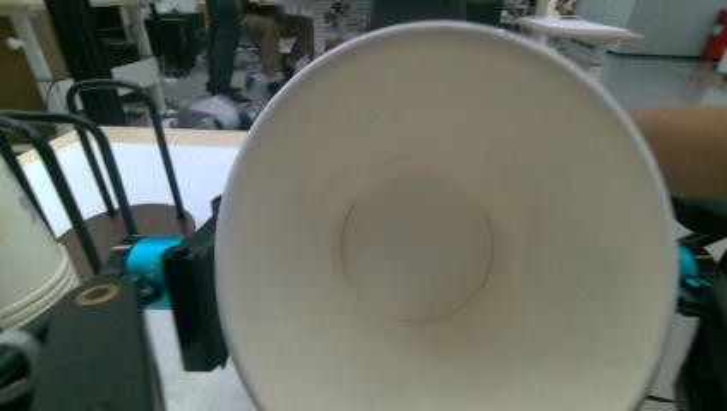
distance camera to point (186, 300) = 3.0 in
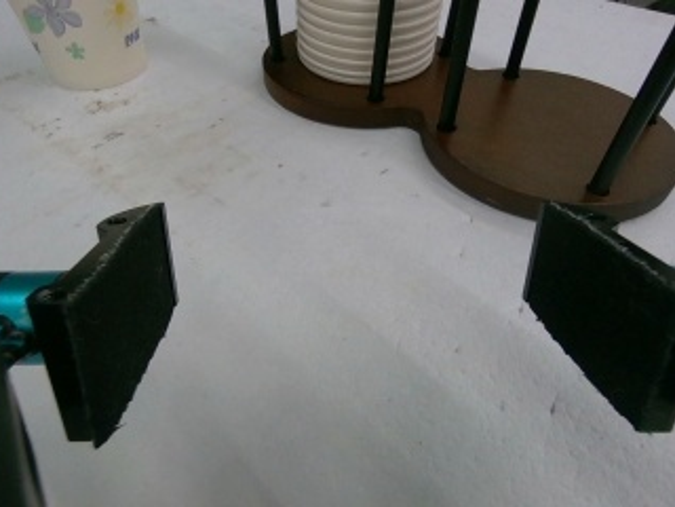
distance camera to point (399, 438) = 4.7 in
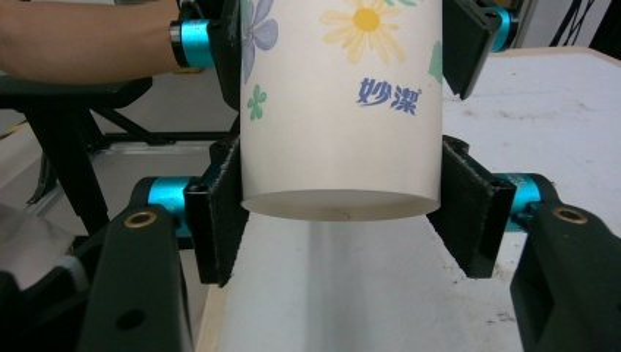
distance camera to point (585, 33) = 44.9 in
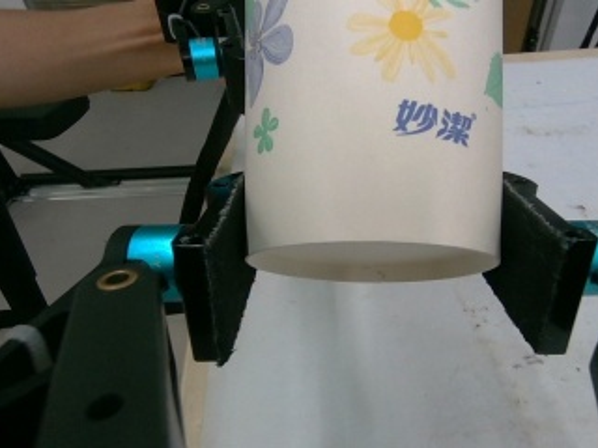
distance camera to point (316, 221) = 3.1 in
